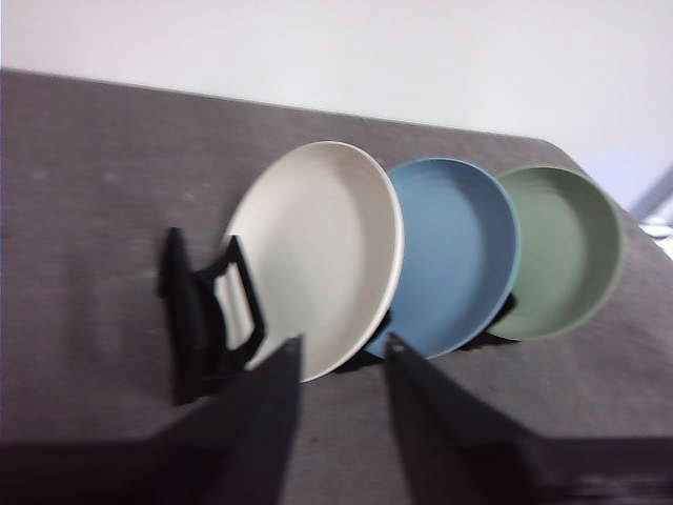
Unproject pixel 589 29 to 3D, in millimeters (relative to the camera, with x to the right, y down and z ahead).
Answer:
(446, -406, 872)

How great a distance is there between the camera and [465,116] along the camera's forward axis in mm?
926

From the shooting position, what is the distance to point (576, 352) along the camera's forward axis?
603 mm

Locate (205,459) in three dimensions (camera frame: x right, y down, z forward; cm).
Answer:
(-1.9, 2.8, 6.5)

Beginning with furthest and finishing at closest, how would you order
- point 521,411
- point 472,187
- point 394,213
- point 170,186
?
1. point 170,186
2. point 521,411
3. point 472,187
4. point 394,213

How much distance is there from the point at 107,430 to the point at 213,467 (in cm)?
33.3

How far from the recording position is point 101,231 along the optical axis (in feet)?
1.544

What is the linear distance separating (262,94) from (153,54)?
165 mm

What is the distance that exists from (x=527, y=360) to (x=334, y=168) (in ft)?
1.098

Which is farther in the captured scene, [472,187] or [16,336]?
[472,187]

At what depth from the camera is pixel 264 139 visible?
0.692 m

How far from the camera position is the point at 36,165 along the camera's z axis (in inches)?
19.71

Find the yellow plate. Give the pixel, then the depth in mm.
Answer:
(321,258), 411 mm

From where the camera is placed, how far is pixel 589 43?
2.943 feet

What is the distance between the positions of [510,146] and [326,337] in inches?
30.78

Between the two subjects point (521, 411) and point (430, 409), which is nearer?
point (430, 409)

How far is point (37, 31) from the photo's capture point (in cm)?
56.3

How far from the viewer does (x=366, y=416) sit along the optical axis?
1.426 ft
